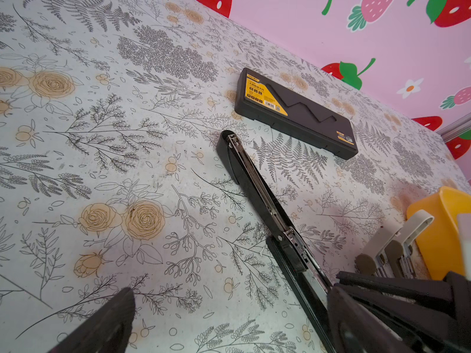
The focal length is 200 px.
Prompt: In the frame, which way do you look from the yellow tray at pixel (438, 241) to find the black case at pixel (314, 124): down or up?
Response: up

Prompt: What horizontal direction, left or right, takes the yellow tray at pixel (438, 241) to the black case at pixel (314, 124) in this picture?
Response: left

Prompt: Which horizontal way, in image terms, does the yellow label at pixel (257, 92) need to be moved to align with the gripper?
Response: left

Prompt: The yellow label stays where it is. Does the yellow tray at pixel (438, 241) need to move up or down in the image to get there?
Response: up

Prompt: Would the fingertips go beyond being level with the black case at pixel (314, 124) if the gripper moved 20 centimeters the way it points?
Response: nope

